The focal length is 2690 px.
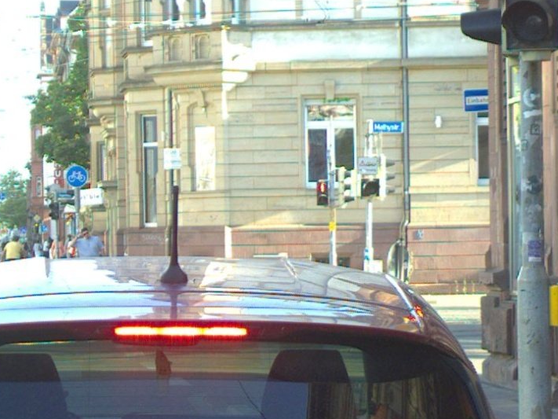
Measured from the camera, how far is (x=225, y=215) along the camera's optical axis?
64038 millimetres

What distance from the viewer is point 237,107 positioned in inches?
2513

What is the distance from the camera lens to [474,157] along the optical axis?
2491 inches

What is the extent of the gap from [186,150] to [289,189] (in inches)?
275

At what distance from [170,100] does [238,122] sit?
659 cm

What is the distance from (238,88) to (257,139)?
1.27m

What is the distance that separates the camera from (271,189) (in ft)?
209

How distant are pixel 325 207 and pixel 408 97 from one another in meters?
3.22

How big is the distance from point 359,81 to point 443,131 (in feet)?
7.44

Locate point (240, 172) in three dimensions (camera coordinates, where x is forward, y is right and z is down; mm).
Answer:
(63671, -903, -871)

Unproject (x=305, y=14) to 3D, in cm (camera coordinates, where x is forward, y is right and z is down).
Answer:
(6359, 62, -456)

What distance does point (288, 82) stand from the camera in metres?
63.6

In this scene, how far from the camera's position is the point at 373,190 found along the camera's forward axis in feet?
205

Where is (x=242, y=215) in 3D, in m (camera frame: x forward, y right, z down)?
(63.63, -0.87, 0.12)

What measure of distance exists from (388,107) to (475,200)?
9.74 ft

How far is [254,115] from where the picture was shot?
63.6m

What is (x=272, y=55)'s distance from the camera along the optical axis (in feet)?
208

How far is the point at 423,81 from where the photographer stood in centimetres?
6348
